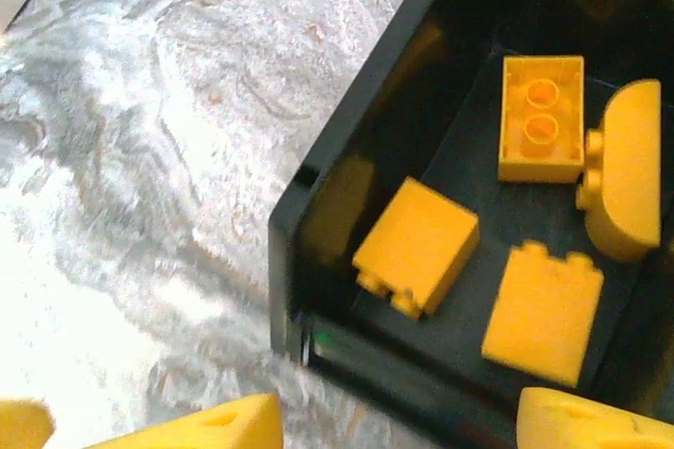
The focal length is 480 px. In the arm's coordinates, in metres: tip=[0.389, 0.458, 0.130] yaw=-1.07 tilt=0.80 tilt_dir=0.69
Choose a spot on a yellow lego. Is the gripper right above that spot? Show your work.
Yellow lego: pixel (543, 118)
Spot straight below the gripper: (437, 410)
Gap right in the picture: about 0.046 m
Gap up in the picture: about 0.107 m
Picture right, in the arm's axes = (cos(yaw), sin(yaw)) = (cos(-1.07), sin(-1.07)) = (0.480, -0.877)
Picture up, in the arm's axes = (-sin(yaw), cos(yaw)) = (0.877, 0.480)
Move = gap right * picture right + gap up * picture up = 0.046 * (0.480, -0.877) + 0.107 * (0.877, 0.480) = (0.116, 0.011) m
New position = tip + move = (0.389, 0.458) + (0.116, 0.011) = (0.505, 0.469) m
Length of the move = sqrt(0.116^2 + 0.011^2) = 0.117 m
Lined up (within 0.02 m)? 0.117 >= 0.02, so no
